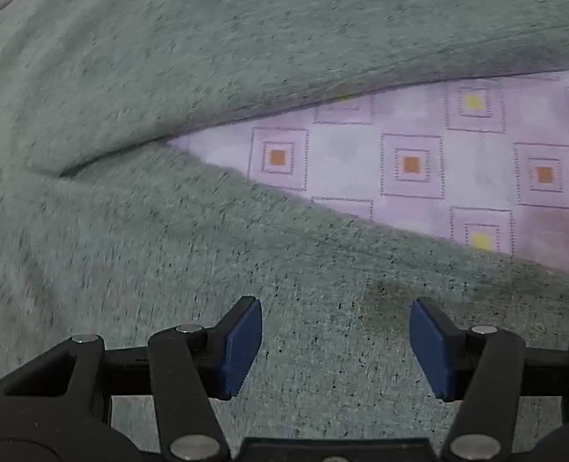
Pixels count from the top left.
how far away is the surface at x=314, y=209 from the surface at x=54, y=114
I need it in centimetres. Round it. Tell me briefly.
I get 21 centimeters.
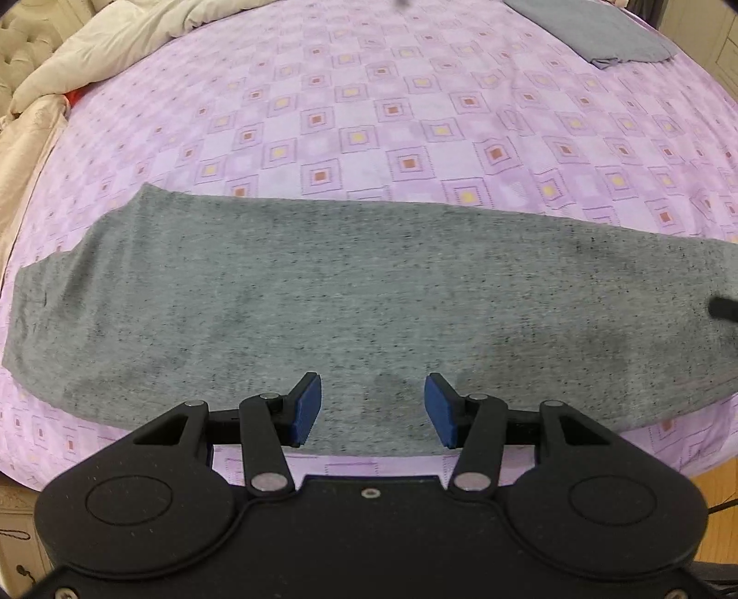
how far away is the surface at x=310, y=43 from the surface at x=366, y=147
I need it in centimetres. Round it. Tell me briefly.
I get 23 centimeters.
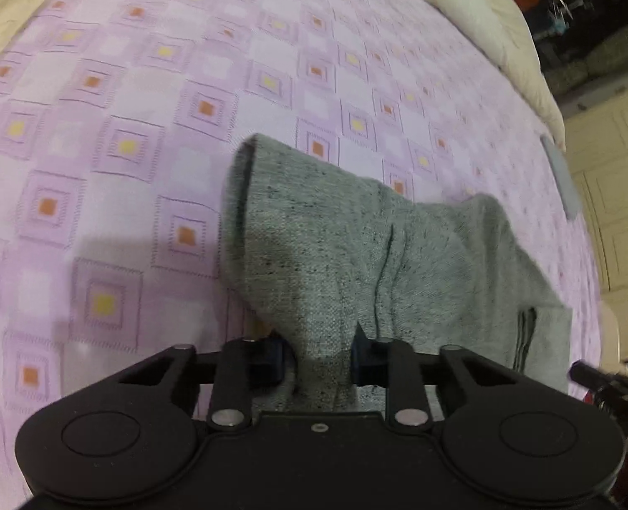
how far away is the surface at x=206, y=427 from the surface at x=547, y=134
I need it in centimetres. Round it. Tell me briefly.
I get 126 centimeters.
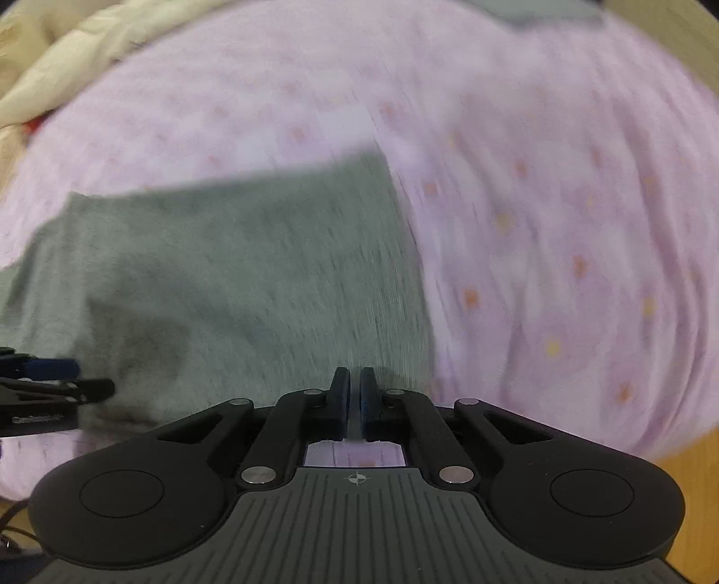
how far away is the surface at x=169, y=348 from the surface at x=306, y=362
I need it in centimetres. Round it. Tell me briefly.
I get 10 centimeters.
